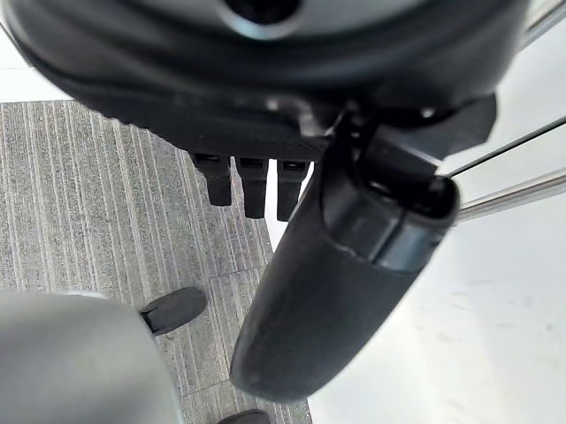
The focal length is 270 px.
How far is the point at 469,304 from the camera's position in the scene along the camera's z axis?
182 millimetres

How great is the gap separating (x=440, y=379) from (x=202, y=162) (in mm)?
254

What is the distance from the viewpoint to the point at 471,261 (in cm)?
17.1

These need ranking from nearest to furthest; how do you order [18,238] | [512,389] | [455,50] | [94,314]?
[455,50], [512,389], [94,314], [18,238]

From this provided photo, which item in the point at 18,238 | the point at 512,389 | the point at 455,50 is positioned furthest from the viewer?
the point at 18,238

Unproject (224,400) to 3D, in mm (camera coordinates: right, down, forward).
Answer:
(-150, 376, 568)

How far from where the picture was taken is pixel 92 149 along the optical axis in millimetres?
578

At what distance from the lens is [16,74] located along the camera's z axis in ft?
1.676

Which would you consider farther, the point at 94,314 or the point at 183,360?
the point at 183,360

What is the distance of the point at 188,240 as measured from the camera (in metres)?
0.609

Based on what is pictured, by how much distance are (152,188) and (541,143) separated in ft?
2.126

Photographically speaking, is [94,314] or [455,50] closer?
[455,50]

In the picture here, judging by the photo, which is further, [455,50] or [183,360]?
[183,360]

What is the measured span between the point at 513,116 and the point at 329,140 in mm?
114

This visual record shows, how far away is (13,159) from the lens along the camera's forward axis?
0.528m

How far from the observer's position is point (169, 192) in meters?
0.613

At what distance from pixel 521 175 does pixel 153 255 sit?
0.618 metres

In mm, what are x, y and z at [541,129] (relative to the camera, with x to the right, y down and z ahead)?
(108, -41, 117)

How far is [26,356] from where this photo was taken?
0.452 ft

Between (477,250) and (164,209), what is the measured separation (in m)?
0.597

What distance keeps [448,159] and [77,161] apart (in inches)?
27.04

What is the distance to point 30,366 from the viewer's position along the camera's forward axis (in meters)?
0.137

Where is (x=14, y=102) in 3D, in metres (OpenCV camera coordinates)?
(-0.583, -0.248, 0.549)
